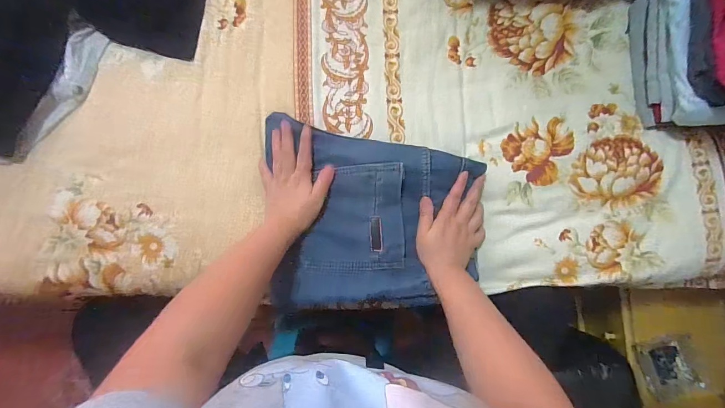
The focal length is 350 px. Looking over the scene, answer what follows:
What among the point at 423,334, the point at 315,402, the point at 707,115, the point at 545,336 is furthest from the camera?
the point at 423,334

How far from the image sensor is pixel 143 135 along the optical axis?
1.702ft

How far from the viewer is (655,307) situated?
786mm

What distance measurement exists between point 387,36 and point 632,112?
16.17 inches

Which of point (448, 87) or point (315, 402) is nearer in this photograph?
point (315, 402)

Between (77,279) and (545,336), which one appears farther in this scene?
(545,336)

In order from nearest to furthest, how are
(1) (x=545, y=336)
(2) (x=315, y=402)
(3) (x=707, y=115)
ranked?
(2) (x=315, y=402), (3) (x=707, y=115), (1) (x=545, y=336)

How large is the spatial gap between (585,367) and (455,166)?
459 millimetres

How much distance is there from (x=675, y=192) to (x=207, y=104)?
2.419 ft

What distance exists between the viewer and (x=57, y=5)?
0.520 m

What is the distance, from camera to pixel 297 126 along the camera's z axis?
492 millimetres

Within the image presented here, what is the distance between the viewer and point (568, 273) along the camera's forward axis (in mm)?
528

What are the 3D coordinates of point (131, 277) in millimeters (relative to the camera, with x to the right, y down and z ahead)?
(-334, 106, 509)

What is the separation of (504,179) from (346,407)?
0.423m

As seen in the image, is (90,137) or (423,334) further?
(423,334)

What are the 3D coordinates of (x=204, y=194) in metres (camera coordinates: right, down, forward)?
(-0.233, -0.014, 0.517)

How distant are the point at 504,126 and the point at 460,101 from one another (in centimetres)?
8.0

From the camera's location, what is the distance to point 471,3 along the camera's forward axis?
59.3cm

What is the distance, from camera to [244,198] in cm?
52.3

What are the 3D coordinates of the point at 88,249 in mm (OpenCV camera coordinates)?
(-392, 65, 503)

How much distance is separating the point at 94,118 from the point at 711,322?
1201mm

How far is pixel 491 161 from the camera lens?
0.550m

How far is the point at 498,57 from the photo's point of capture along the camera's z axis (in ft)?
1.903
